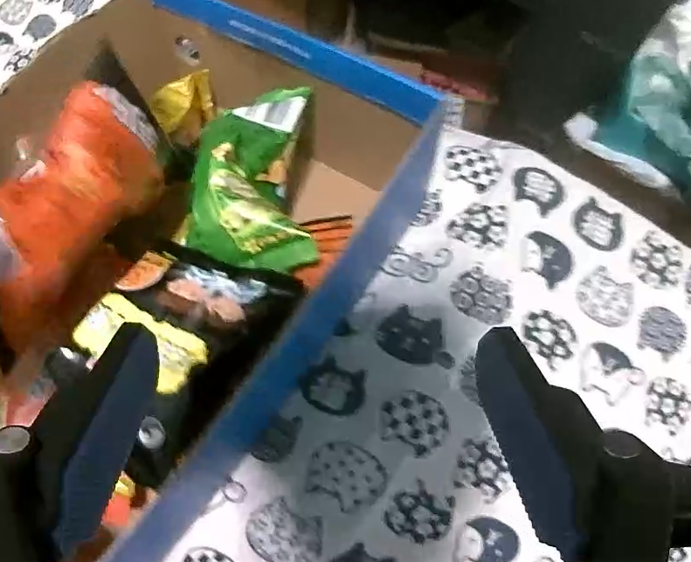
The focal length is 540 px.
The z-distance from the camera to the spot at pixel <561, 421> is 0.09 m.
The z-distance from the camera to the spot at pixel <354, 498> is 0.28 m.
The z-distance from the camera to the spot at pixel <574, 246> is 0.34 m.
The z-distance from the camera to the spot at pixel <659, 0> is 0.32 m.
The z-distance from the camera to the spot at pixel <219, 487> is 0.28 m.
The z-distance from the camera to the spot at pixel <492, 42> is 0.70 m.
